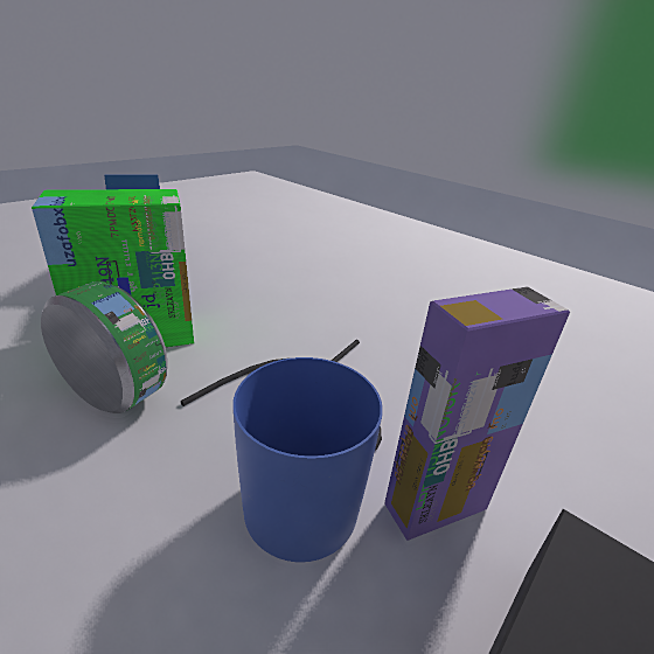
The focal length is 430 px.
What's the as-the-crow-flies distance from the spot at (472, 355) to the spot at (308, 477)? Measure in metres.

0.083

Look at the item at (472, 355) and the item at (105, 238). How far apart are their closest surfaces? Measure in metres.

0.211

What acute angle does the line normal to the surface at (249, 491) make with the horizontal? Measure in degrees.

3

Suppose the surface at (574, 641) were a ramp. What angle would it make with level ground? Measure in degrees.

0

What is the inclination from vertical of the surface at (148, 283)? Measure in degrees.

0

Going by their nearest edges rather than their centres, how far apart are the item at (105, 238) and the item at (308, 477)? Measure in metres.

0.149

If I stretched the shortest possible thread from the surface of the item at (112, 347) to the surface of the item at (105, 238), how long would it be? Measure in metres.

0.015

